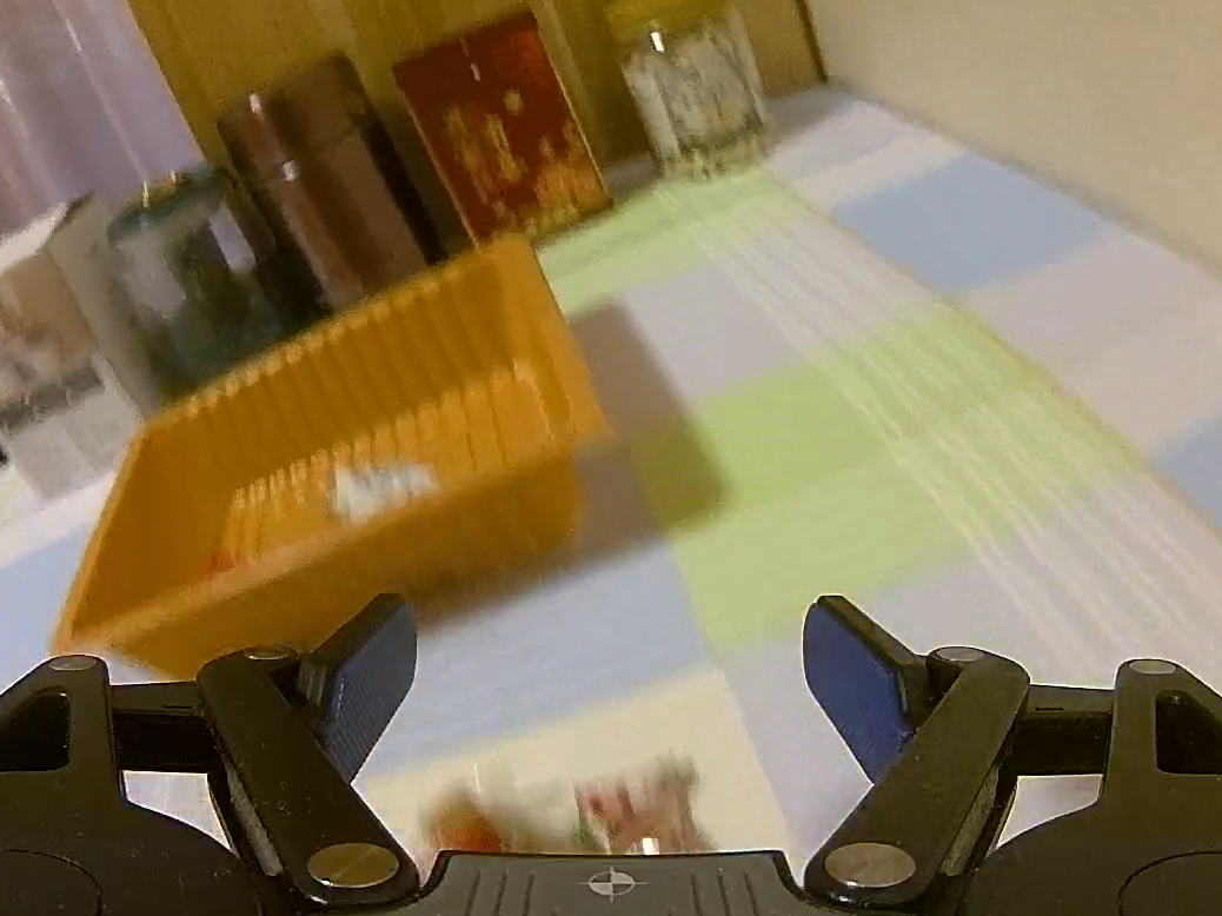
Query: Am I right that the red packet near [491, 108] is wider than 6 cm? Format: JSON
Result: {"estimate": true}
Query: Please give distance of the orange tray near [248, 480] from the brown canister near [314, 157]. Measure in centimetres. Format: JSON
Result: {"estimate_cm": 22.7}
Query: So how far away from us is the brown canister near [314, 157] in this picture, in centimetres? Format: JSON
Result: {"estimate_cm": 57.2}
Query: Estimate depth: the orange tray near [248, 480]. Measure in centimetres. Format: JSON
Result: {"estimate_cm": 50.9}
